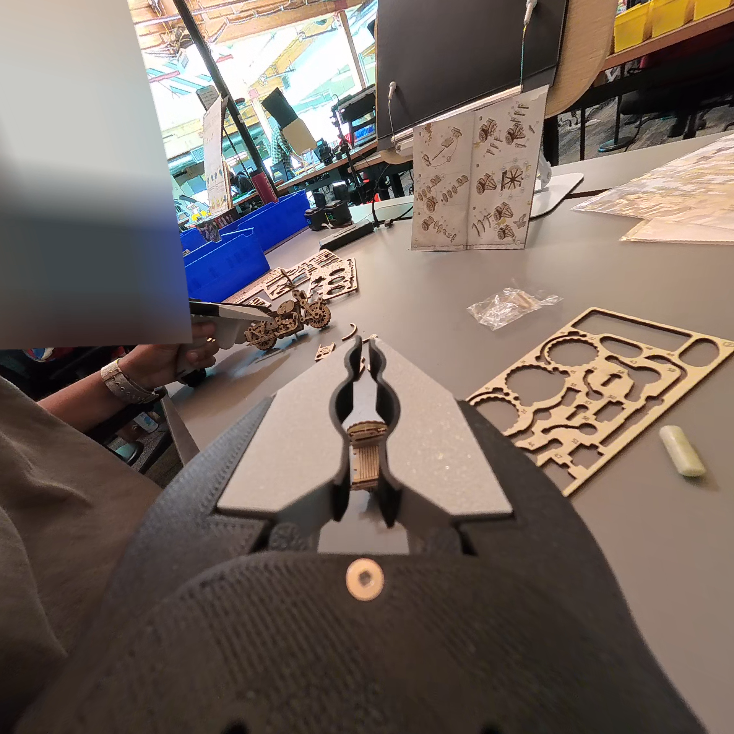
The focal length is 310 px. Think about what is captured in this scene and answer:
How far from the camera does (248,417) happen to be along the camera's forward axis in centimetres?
8.7

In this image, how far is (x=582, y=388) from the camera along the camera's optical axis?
0.21 meters

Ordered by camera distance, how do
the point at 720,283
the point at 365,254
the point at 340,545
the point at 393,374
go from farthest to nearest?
the point at 365,254, the point at 720,283, the point at 340,545, the point at 393,374

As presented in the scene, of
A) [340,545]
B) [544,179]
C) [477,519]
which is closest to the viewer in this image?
[477,519]

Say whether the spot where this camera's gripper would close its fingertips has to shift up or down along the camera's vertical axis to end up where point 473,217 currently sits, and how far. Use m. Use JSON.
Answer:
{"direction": "up", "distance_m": 0.194}

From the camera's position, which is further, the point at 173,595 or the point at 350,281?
the point at 350,281

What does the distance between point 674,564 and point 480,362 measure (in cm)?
16.5

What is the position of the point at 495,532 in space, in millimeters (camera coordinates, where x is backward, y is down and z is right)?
(-60, 32, 25)

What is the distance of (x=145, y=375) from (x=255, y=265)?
0.44 metres

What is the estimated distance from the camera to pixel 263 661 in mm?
42

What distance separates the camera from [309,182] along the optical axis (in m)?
2.98

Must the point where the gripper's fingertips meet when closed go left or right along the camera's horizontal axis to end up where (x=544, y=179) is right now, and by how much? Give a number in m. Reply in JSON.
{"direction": "right", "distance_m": 0.282}

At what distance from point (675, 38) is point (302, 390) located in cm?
180.6

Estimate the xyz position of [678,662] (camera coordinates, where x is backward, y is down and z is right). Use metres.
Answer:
(-0.113, 0.109, 0.114)

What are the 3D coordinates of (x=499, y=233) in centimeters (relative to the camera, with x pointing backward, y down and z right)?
(-40.8, -17.7, 17.6)

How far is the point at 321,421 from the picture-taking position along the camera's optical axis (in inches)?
3.39

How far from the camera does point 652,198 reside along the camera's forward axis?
1.195 ft

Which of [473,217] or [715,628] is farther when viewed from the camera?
[473,217]

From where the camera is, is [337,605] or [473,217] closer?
[337,605]

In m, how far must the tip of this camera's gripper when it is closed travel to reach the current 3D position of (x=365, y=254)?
0.51

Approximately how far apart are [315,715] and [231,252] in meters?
0.81

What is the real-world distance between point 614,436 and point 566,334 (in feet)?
0.33

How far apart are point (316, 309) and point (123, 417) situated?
1.054ft

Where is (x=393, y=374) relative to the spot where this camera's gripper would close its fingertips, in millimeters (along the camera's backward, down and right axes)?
(46, 17, 9)

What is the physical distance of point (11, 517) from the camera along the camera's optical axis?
0.665ft

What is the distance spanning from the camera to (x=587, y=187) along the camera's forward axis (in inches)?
18.01

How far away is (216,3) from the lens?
4438mm
